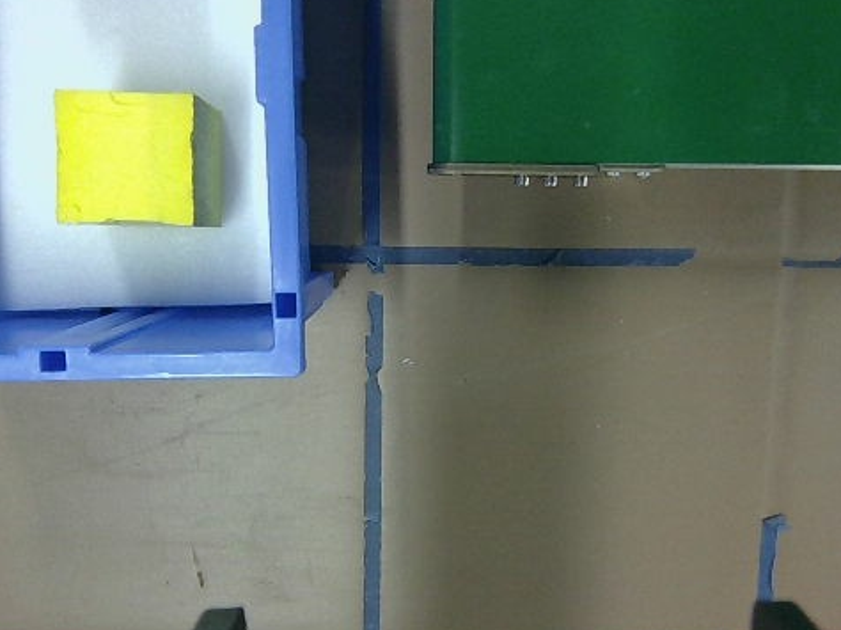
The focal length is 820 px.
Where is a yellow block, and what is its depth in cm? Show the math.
Pixel: (133, 157)
Edge pixels: (60, 156), (219, 159)
Span in pixels = √((219 - 60)² + (159 - 156)²) = 159 px
True span ≈ 7.4 cm
Depth = focal length × true span / span in pixels = 820 × 7.4 / 159 = 38.2 cm
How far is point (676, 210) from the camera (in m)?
0.471
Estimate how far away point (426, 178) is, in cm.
46.8
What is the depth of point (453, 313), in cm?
47.8
